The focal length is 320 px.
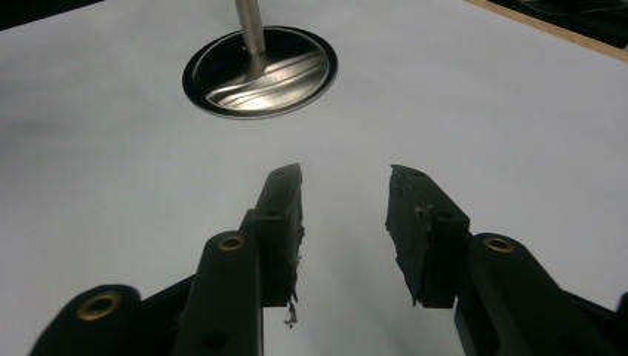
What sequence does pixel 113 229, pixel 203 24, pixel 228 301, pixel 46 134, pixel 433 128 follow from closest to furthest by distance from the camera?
pixel 228 301
pixel 113 229
pixel 433 128
pixel 46 134
pixel 203 24

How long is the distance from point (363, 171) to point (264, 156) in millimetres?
74

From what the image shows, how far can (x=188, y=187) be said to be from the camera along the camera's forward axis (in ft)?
0.740

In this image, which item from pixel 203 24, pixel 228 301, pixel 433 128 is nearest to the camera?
pixel 228 301

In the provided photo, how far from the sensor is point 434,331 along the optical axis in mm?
163

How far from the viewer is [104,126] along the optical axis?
270 millimetres

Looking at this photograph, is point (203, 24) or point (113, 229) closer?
point (113, 229)

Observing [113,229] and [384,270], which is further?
[113,229]

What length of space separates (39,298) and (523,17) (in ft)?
1.709

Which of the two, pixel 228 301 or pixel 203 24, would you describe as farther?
pixel 203 24

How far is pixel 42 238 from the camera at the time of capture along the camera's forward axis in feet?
0.681

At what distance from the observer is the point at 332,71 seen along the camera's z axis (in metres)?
0.293

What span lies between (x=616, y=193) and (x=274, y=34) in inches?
12.05

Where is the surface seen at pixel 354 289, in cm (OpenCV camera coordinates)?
(2.3, 6.2, 17.8)

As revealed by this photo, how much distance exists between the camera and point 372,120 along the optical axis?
0.841ft

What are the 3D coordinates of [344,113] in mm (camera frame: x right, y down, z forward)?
(26, -53, 264)

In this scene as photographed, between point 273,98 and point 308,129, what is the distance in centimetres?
4.6

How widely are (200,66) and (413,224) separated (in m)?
0.282

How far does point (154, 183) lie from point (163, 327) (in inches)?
7.38

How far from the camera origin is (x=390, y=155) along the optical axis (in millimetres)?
234

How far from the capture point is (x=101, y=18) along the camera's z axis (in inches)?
15.31

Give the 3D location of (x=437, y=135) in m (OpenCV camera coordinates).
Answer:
(0.095, -0.032, 0.243)

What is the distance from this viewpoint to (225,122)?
26.4 centimetres
